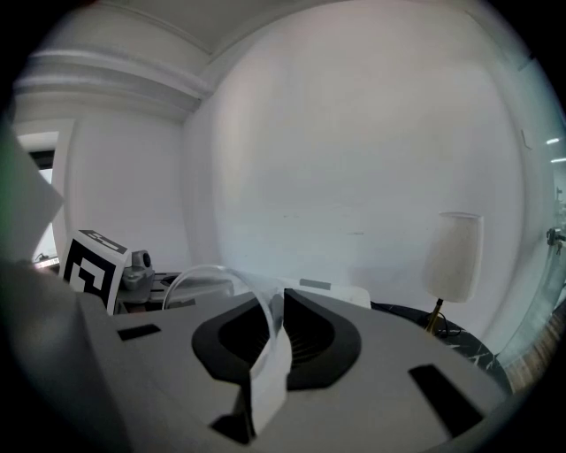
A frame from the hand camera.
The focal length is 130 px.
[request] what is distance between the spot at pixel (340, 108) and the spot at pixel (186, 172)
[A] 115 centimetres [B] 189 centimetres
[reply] [A] 115 centimetres
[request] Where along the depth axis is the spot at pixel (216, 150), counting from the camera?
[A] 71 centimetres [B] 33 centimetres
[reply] [A] 71 centimetres
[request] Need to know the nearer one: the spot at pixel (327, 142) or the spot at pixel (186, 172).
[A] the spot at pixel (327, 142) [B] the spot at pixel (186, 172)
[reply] [A] the spot at pixel (327, 142)
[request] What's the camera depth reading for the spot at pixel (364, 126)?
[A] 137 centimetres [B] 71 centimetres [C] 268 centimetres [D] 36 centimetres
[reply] [D] 36 centimetres
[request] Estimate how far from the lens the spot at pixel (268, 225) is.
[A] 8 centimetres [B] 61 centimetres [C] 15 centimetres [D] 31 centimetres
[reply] [B] 61 centimetres
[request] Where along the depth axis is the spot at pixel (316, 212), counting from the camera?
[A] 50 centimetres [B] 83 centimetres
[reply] [A] 50 centimetres
